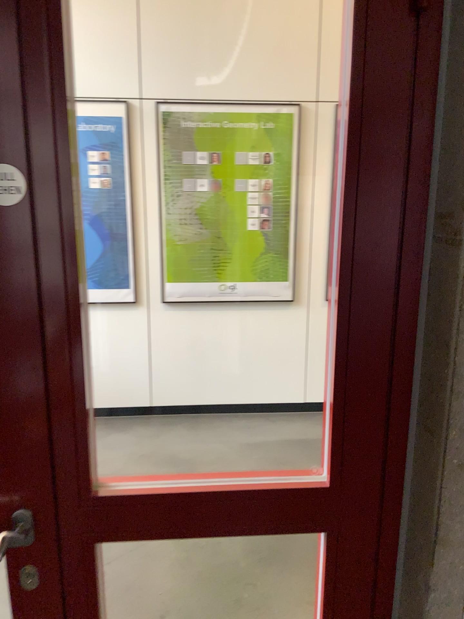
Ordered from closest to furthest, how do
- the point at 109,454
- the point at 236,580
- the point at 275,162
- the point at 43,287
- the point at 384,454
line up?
the point at 43,287 < the point at 384,454 < the point at 236,580 < the point at 109,454 < the point at 275,162

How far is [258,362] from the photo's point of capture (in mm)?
3707

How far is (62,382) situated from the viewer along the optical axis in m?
0.81

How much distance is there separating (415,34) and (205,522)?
0.84 meters

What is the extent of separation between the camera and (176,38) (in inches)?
126

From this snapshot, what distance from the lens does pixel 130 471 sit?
9.38 feet

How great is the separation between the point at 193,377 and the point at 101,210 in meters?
1.32

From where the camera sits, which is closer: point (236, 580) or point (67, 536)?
point (67, 536)

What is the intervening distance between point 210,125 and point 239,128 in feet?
0.61

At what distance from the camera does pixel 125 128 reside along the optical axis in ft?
10.7

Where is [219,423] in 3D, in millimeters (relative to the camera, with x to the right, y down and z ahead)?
(-78, 845, 3609)

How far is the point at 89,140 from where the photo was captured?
3.30 metres

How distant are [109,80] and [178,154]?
0.63 meters

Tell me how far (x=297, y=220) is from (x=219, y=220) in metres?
0.53

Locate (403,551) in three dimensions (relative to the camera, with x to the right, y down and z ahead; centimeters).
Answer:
(31, 45, 93)

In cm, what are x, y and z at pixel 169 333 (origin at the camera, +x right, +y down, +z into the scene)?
(-41, 20, 340)

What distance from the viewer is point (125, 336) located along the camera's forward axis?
11.7 ft

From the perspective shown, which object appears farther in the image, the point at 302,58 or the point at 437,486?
the point at 302,58

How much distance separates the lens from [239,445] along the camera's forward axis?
329 cm

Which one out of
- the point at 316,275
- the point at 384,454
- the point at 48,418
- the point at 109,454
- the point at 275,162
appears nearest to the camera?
the point at 48,418

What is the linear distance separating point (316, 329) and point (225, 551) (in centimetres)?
183

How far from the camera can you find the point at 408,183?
0.79 metres
